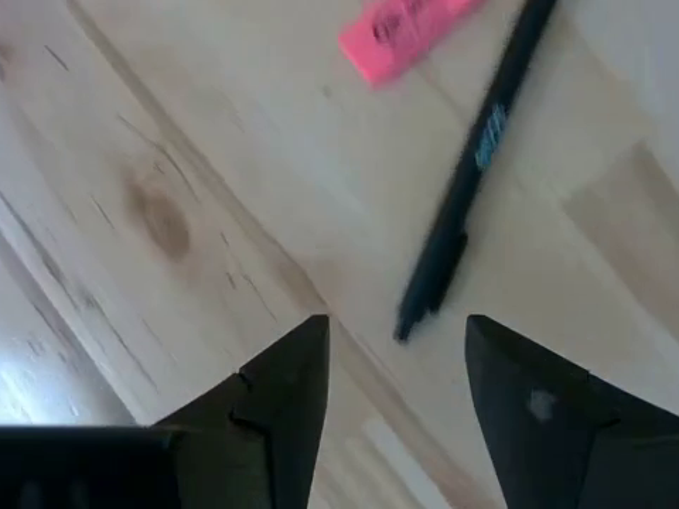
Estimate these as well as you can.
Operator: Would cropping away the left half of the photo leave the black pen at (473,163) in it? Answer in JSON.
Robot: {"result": "yes"}
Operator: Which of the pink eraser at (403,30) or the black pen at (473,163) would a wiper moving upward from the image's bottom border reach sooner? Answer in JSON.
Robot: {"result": "the black pen"}
